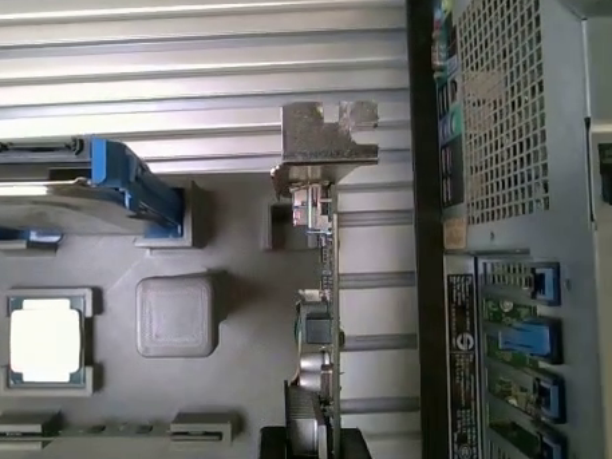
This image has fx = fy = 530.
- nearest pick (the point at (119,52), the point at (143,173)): the point at (143,173)
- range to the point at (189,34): 34.4 cm
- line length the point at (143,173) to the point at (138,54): 16.4 cm
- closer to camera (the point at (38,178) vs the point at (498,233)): the point at (38,178)
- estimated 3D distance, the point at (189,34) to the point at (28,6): 10.9 cm
